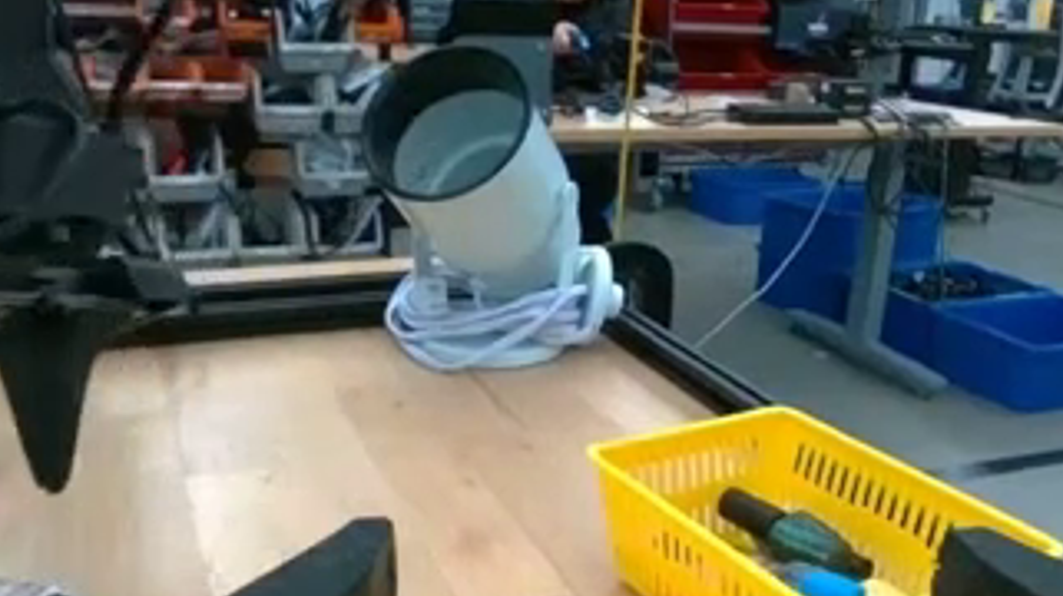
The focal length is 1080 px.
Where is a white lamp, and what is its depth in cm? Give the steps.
Pixel: (505, 296)
Edges: (395, 72), (532, 362)
Size in pixels = sqrt((532 - 395)^2 + (362 - 72)^2) = 321 px
Physical size ≈ 20.0 cm
Depth = focal length * physical size / size in pixels = 1080 * 20.0 / 321 = 67.3 cm
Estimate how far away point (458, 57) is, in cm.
66.0
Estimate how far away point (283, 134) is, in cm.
219.5
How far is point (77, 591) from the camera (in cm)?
42.9
